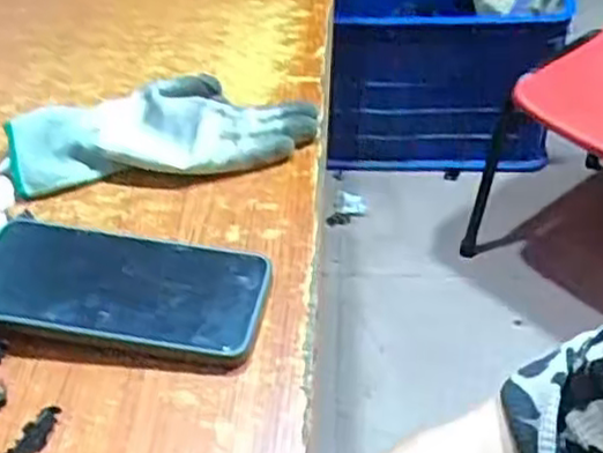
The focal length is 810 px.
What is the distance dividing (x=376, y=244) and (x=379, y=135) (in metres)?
0.241

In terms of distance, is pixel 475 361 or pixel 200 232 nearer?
pixel 200 232

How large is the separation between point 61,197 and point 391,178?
113.3 centimetres

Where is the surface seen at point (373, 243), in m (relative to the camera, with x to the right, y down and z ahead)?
(0.130, 0.030, 1.462)

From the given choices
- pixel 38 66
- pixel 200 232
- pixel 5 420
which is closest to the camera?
pixel 5 420

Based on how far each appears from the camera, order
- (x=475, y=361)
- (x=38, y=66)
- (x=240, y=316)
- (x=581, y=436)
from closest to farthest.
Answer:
(x=581, y=436), (x=240, y=316), (x=38, y=66), (x=475, y=361)

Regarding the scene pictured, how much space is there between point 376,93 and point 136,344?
1.173 metres

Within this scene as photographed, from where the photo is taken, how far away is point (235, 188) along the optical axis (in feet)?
1.748

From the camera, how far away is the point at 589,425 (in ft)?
0.990

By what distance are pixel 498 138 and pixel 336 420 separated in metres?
0.660

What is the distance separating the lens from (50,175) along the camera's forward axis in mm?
539

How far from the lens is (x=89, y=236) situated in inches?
18.82

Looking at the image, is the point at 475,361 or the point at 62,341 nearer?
the point at 62,341

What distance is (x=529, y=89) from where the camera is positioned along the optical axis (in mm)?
1239

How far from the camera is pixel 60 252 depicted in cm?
46.6

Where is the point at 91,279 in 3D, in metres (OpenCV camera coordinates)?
(-0.118, 0.030, 0.453)

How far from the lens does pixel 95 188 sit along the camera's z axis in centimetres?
54.0

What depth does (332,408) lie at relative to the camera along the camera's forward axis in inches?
45.94

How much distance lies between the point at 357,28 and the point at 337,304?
49.7 cm

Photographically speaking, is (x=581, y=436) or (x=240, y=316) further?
(x=240, y=316)

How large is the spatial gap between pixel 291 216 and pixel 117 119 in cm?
15.8

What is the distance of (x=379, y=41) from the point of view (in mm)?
1470

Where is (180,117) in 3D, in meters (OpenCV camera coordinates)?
(-0.084, -0.076, 0.559)
